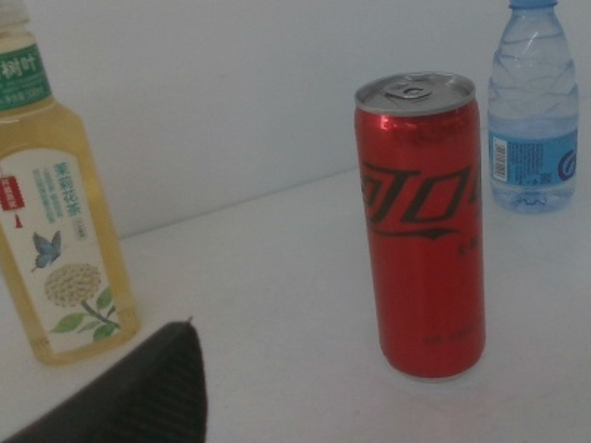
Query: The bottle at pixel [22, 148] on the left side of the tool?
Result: Yes.
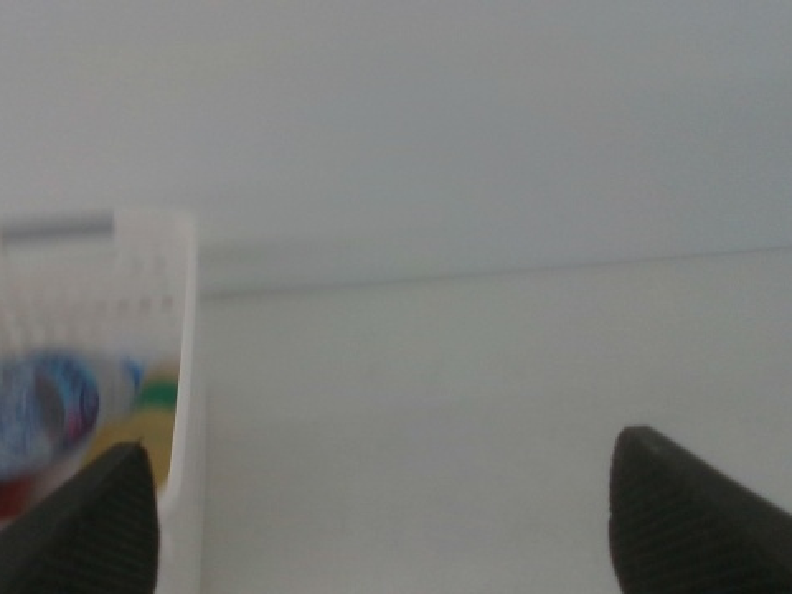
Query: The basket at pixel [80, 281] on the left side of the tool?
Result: Yes.
